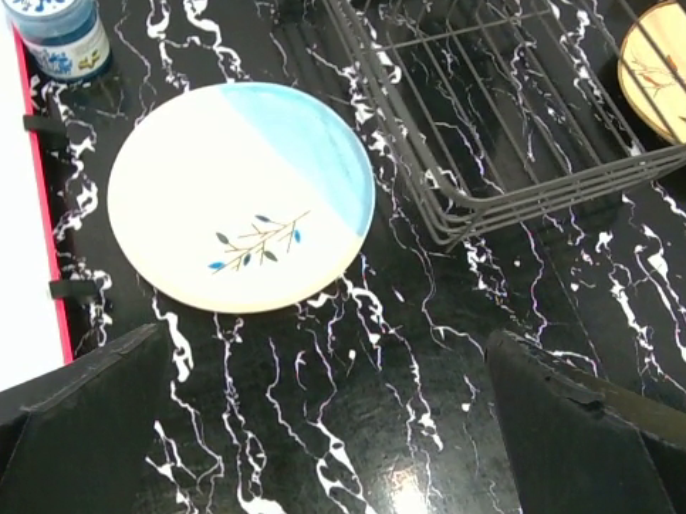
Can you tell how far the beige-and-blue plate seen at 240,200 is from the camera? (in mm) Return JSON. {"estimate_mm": 440}
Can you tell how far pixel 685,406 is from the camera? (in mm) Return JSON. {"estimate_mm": 412}
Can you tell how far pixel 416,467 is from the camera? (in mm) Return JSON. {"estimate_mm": 378}
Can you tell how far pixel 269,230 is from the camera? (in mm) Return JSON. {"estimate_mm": 432}
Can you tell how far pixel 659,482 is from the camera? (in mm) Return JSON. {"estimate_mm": 72}
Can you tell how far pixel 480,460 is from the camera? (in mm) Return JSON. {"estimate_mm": 384}
